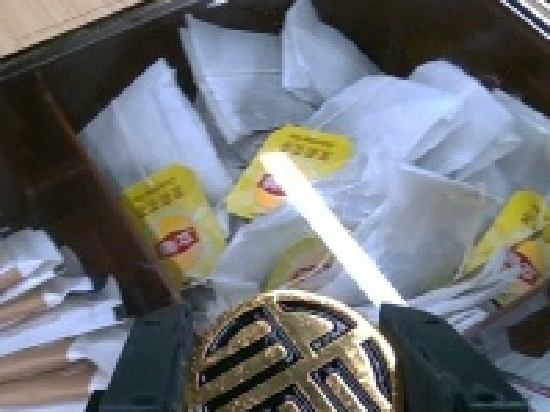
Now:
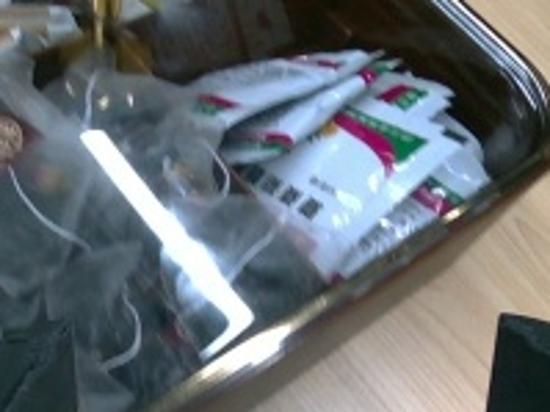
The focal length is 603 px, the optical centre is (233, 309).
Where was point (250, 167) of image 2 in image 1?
out of view
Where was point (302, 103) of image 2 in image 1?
out of view
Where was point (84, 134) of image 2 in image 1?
out of view
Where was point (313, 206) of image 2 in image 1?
out of view
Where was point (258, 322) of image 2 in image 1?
out of view
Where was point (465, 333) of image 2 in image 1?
out of view
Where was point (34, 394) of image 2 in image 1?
on the gripper
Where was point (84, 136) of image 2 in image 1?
out of view
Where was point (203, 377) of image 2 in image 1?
out of view
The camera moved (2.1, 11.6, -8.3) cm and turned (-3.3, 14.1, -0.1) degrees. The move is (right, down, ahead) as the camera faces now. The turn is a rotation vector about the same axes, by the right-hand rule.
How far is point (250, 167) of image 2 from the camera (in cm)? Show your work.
Match in image 1: out of view, so can't triangulate
Depth ≈ 20.4 cm
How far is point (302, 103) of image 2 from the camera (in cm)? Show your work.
Match in image 1: out of view, so can't triangulate
Depth ≈ 21.1 cm
